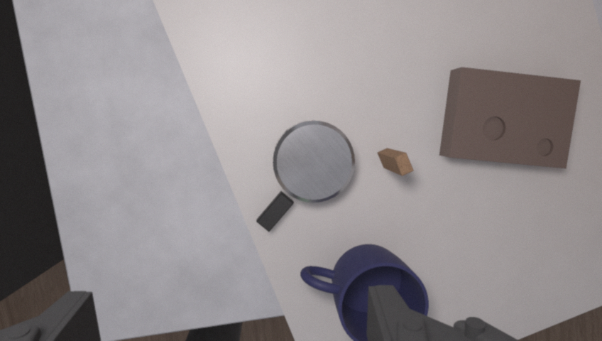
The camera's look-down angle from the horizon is 82°.
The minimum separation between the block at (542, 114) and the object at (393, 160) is 53 millimeters.
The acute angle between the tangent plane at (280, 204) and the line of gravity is 90°.
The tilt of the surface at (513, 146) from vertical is 90°.
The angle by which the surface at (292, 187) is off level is 1°.
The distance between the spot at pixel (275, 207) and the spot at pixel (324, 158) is 76 millimeters.
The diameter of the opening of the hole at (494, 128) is 25 millimeters.
